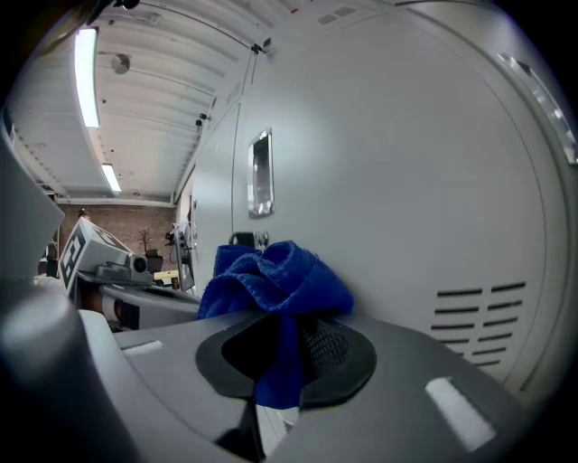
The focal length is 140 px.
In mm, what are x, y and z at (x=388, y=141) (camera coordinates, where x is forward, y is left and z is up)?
(64, -62, 57)

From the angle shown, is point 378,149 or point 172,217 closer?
point 378,149

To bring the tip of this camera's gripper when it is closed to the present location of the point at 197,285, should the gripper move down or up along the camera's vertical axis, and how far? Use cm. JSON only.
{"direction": "down", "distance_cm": 9.9}

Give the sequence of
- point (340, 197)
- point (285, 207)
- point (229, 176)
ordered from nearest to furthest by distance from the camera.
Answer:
point (340, 197)
point (285, 207)
point (229, 176)

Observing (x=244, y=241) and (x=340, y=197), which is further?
(x=244, y=241)

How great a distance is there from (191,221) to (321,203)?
41.1 cm

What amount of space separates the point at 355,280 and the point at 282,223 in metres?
0.075

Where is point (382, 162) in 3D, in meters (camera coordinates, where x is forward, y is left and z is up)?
(0.068, -0.057, 0.043)

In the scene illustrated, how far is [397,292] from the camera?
0.062 meters

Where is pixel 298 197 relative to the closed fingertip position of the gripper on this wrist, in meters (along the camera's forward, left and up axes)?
(0.003, -0.015, 0.082)

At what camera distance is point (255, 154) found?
0.151 meters

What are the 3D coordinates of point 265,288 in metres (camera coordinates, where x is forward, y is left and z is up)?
(0.084, 0.015, -0.036)

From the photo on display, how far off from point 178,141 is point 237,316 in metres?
2.864

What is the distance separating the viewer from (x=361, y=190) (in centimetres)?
7.8

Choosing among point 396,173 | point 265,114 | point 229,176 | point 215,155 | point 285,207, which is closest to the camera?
point 396,173

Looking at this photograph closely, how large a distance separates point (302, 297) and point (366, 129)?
0.118 meters

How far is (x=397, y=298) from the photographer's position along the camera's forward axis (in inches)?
2.44

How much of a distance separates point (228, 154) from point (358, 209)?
231 mm

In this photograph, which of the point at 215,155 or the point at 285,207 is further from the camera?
the point at 215,155

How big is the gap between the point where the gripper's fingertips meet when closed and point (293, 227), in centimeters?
5.9

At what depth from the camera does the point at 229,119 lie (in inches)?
8.76

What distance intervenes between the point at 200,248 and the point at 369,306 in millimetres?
350

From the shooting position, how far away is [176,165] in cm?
225.5

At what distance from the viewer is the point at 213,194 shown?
0.784ft

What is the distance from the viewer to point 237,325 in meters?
0.061

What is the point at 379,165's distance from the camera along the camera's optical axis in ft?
0.228

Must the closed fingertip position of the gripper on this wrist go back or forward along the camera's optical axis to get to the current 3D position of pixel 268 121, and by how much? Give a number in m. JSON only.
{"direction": "forward", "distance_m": 0.033}
